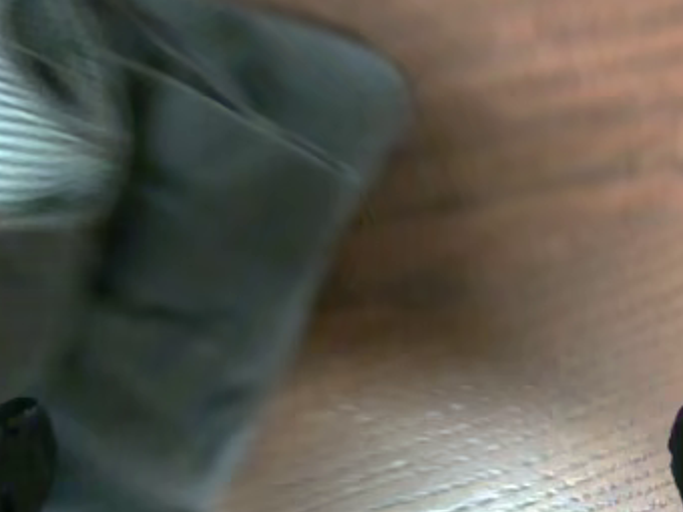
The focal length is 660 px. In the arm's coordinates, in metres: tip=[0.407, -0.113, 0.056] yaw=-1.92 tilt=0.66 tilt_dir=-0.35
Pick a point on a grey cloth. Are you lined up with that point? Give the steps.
Grey cloth: at (121, 310)
Where the gripper would land if lowered vertically: (358, 393)
Error right in the picture ≈ -0.060 m
Error up in the picture ≈ 0.020 m
Picture right, in the arm's axes = (cos(yaw), sin(yaw)) = (cos(-1.92), sin(-1.92)) = (-0.342, -0.940)
Picture up, in the arm's axes = (-sin(yaw), cos(yaw)) = (0.940, -0.342)
Move = error right * picture right + error up * picture up = -0.060 * (-0.342, -0.940) + 0.020 * (0.940, -0.342) = (0.039, 0.050) m
Target = tip + move = (0.407, -0.113) + (0.039, 0.050) = (0.446, -0.063) m
Distance to move = sqrt(0.039^2 + 0.050^2) = 0.063 m
Lined up (within 0.02 m)? 0.063 >= 0.02, so no
